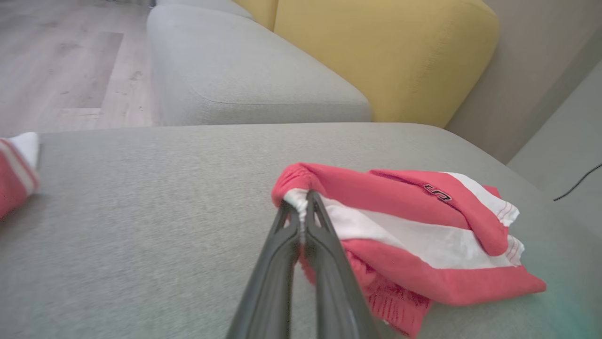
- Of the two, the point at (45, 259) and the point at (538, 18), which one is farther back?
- the point at (538, 18)
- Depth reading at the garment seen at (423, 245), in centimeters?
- 17.4 cm
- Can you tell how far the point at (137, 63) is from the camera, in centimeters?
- 131.1 cm
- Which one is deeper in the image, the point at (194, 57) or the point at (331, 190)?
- the point at (194, 57)
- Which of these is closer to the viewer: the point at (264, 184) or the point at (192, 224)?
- the point at (192, 224)
